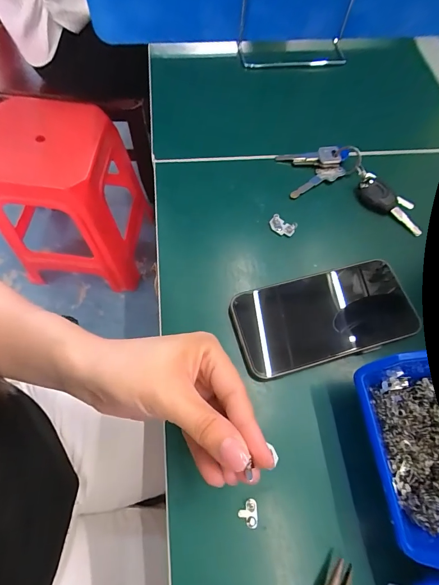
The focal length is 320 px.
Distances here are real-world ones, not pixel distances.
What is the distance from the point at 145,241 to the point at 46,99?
45.1 centimetres

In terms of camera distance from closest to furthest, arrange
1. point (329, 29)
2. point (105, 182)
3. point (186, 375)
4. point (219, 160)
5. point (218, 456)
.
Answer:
point (218, 456), point (186, 375), point (219, 160), point (329, 29), point (105, 182)

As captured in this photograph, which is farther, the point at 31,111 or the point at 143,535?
the point at 31,111

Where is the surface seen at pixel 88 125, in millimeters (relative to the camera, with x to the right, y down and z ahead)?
(-319, -408, 790)

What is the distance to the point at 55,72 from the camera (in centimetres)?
79.9

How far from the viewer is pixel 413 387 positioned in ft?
0.821

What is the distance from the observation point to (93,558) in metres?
0.367

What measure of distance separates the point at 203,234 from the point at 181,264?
6.5cm

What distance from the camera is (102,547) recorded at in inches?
14.77

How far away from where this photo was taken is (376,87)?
488mm

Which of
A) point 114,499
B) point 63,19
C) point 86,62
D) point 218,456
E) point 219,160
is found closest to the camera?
point 218,456

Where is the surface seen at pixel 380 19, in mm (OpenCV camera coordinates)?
(262, -443, 524)

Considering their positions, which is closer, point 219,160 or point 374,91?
point 219,160

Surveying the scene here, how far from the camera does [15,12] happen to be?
0.645 meters

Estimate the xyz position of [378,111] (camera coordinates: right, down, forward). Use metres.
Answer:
(0.254, -0.290, 0.518)

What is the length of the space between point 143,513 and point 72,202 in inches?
24.80

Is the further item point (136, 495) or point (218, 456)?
point (136, 495)

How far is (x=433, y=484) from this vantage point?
8.81 inches

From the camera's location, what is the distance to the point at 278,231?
1.100 ft

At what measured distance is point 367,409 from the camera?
0.755ft

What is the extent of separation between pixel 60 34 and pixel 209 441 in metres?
0.865

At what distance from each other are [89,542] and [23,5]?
0.905 meters

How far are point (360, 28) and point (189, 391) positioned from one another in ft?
2.154
